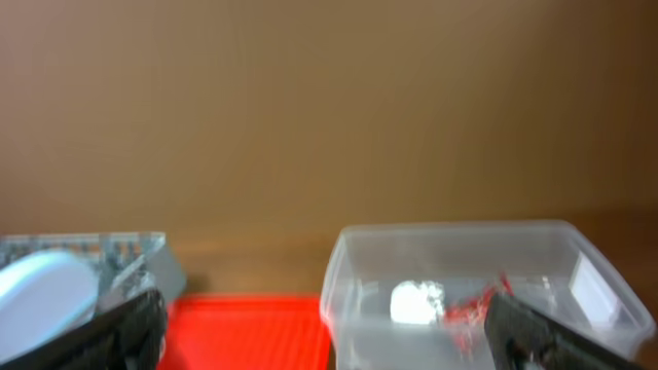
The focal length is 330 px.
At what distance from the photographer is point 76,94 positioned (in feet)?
2.143

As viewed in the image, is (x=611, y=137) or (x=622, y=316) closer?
(x=622, y=316)

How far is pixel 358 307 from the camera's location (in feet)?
1.627

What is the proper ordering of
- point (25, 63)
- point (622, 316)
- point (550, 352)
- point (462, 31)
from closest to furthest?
point (550, 352) < point (622, 316) < point (462, 31) < point (25, 63)

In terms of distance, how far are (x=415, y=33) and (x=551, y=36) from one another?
0.676 ft

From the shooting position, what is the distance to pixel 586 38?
505 millimetres

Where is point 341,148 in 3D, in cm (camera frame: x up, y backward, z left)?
(6.7, -63.1, -3.0)

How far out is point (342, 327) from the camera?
1.176ft

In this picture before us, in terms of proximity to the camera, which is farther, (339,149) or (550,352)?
(339,149)

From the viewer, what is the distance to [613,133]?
0.555m

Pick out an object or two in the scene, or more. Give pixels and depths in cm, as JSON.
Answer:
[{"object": "plain brown expanse", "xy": [329, 113], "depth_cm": 60.6}]

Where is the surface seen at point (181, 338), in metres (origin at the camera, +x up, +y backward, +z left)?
(-0.231, -0.494, 0.215)

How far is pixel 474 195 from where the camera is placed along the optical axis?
25.07 inches

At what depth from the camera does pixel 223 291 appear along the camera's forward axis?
58.3 cm

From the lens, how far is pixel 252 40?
1.870 ft

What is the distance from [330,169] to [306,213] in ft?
0.372

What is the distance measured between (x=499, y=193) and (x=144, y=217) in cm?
75.7

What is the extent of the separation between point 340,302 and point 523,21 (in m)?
0.501
